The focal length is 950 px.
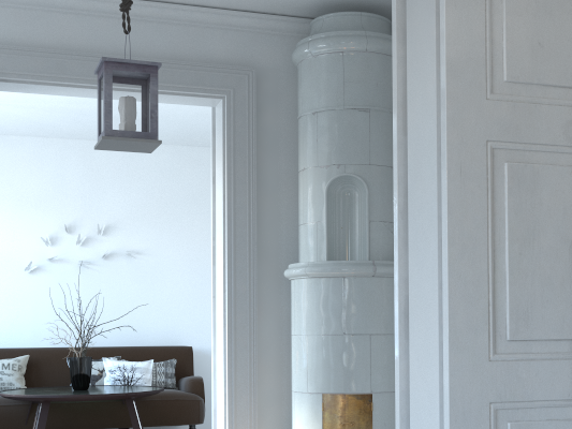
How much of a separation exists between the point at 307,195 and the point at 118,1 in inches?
58.3

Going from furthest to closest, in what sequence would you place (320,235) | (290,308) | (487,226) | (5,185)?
(5,185)
(290,308)
(320,235)
(487,226)

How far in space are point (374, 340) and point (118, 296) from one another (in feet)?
15.5

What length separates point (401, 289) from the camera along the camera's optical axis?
9.41ft

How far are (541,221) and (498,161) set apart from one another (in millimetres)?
208

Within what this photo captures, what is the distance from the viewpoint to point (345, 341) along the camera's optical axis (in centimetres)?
505

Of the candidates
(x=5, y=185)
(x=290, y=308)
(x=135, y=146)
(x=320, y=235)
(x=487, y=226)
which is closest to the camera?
(x=487, y=226)

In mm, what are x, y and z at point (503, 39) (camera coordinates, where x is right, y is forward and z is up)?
(606, 2657, 487)

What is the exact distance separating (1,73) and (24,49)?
176mm

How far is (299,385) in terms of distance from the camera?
5.20 meters

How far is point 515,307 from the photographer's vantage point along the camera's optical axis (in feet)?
8.42

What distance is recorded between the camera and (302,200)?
17.7 ft

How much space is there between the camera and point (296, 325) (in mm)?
5269

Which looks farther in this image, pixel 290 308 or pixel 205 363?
pixel 205 363

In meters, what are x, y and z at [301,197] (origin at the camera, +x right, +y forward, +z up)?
(0.09, 5.42, 0.09)

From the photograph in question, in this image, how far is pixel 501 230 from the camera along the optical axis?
2589mm

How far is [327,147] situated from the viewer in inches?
208

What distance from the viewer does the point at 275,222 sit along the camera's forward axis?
5.66 metres

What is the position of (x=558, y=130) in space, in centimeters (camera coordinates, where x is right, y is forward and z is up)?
(77, 266, 24)

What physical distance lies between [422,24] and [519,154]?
49 centimetres

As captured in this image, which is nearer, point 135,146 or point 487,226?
point 487,226

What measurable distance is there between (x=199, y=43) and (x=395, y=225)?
3.05 meters

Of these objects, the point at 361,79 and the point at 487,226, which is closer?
the point at 487,226
